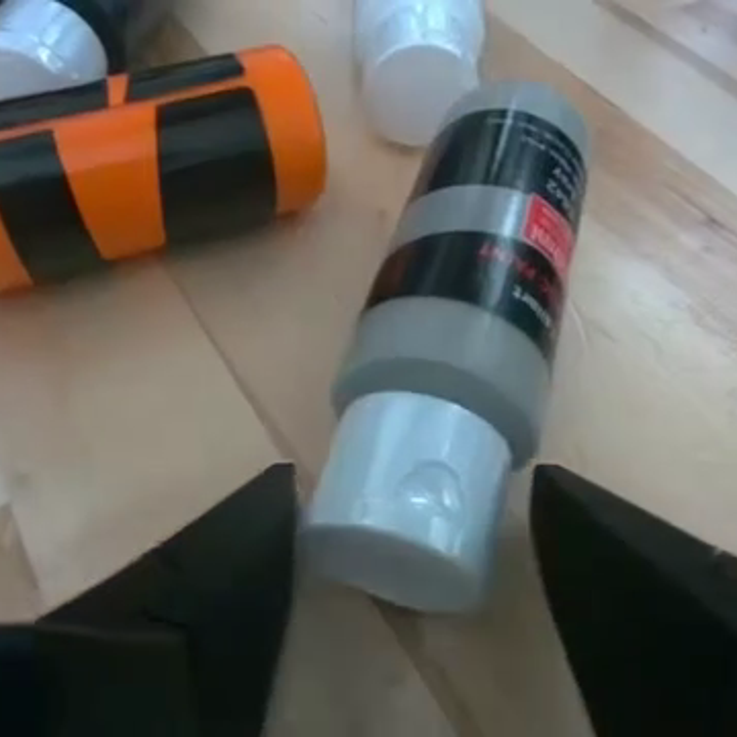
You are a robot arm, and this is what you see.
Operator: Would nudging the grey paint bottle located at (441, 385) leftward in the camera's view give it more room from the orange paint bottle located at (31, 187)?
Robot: No
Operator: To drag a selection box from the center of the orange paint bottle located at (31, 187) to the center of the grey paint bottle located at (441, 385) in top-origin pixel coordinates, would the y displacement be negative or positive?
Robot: Positive
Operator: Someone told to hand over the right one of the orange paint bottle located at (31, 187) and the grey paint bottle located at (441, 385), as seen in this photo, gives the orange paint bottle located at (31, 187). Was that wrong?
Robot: Yes
